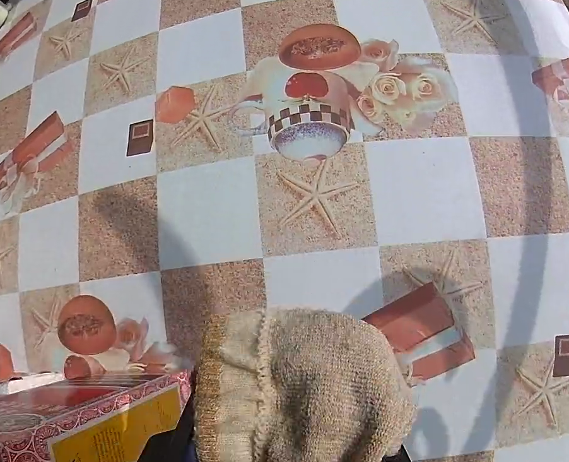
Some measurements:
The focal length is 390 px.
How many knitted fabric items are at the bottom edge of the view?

One

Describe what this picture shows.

A beige knitted item and part of a red and yellow box sit at the bottom of the view, over a checked tablecloth printed with starfish, cups and roses.

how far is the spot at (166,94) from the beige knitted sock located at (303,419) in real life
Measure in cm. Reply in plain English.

The distance is about 23.9 centimetres.

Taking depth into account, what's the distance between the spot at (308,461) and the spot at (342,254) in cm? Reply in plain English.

I'd say 15.0 centimetres.

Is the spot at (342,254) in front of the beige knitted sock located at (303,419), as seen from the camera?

Nope.

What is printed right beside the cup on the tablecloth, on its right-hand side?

pale roses

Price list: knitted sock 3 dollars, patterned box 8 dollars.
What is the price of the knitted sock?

3 dollars

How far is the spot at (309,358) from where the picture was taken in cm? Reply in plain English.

It's 8.5 centimetres away.

